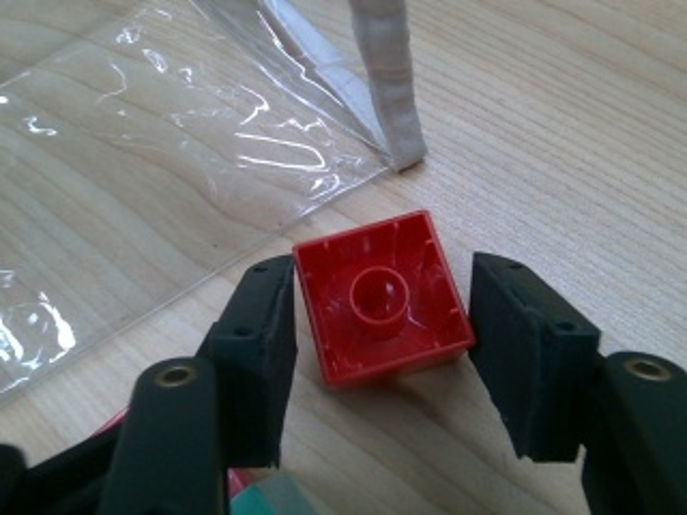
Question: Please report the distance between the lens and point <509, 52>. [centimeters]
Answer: 14.4 cm

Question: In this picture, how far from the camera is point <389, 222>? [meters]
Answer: 0.093 m

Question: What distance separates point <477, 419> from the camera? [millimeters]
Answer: 109 mm

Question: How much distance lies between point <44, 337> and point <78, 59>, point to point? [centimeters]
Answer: 9.5 cm

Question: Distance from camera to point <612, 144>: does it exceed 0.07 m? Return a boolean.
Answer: true

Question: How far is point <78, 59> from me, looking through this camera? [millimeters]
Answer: 158 mm

